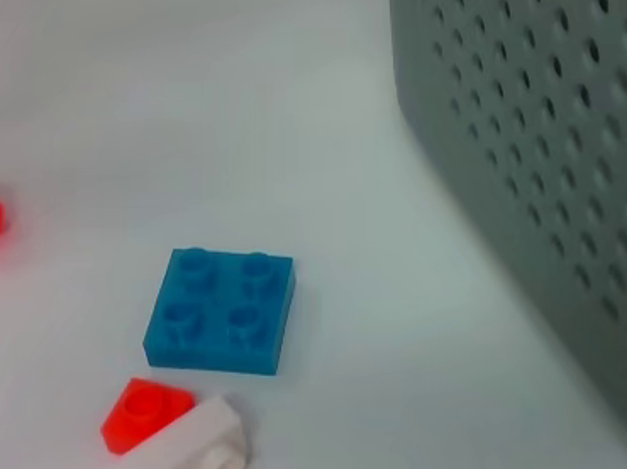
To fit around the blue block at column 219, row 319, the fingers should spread 0.031 meters.
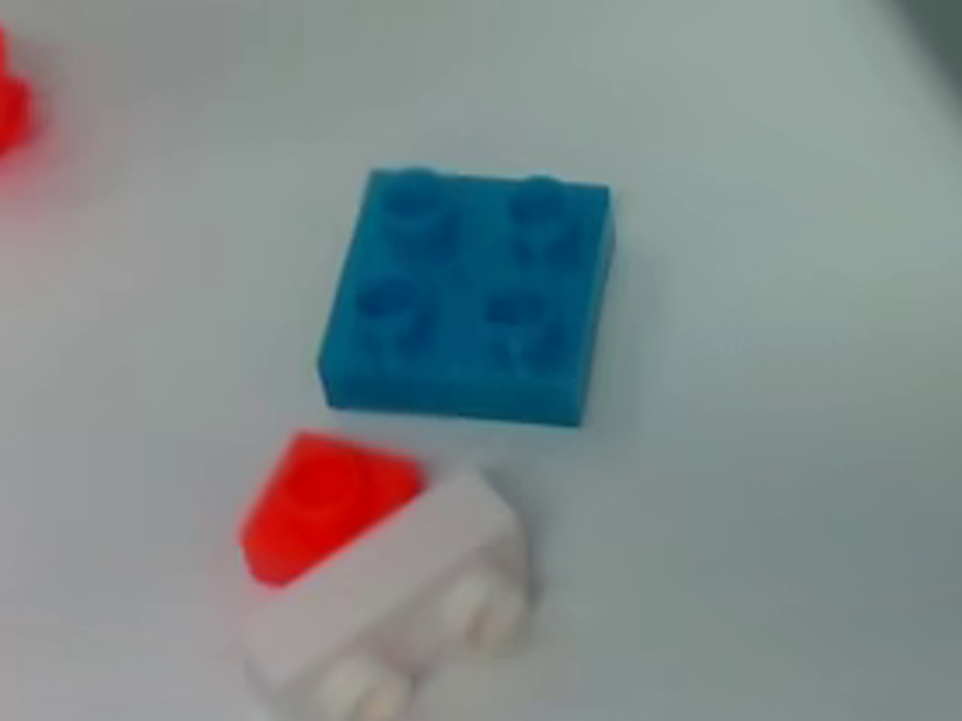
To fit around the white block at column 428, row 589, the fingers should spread 0.016 meters.
